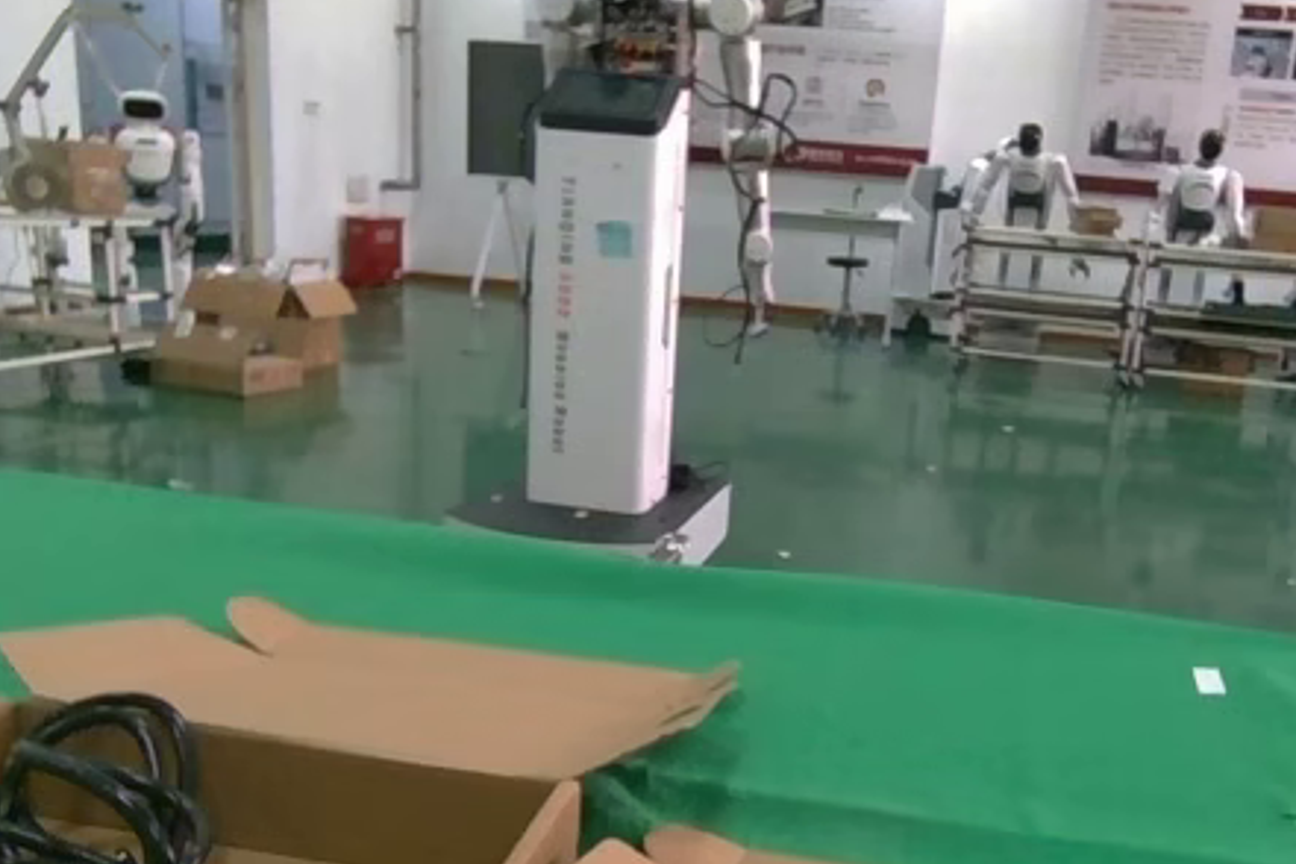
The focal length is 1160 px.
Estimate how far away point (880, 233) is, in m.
6.54
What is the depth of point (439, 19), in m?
6.78
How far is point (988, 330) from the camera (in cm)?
624.1
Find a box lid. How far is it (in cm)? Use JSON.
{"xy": [362, 692], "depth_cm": 60.2}
